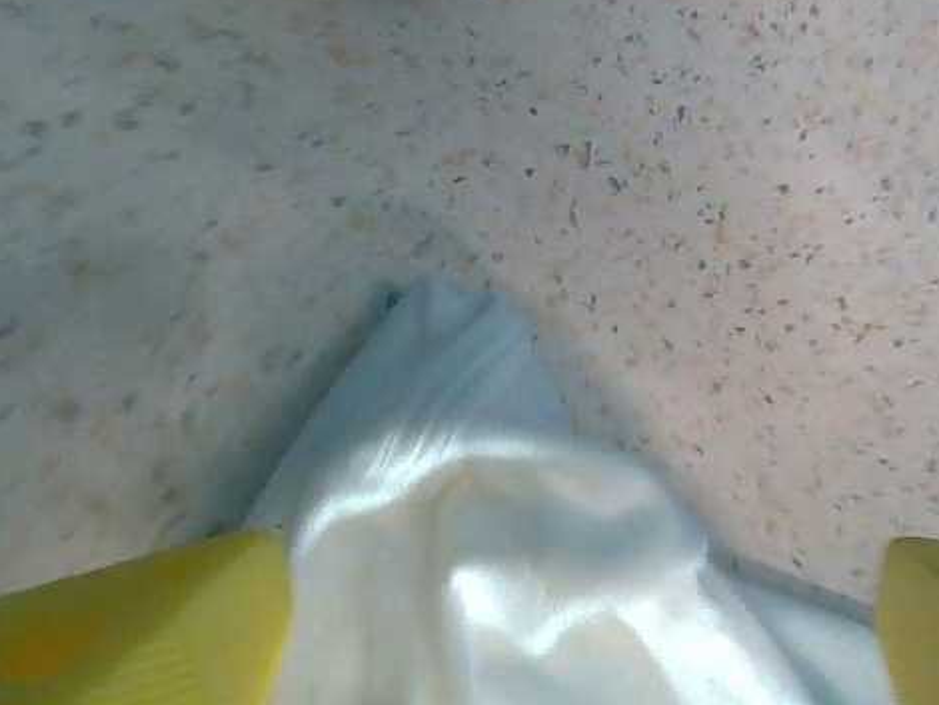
> The fabric seen at (514, 606): does the gripper go up or down in its camera picture to point straight at it?
(A) up
(B) down
(B) down
> In image terms, is the fabric seen at (514, 606) left of the end effector?
(A) No
(B) Yes
(B) Yes
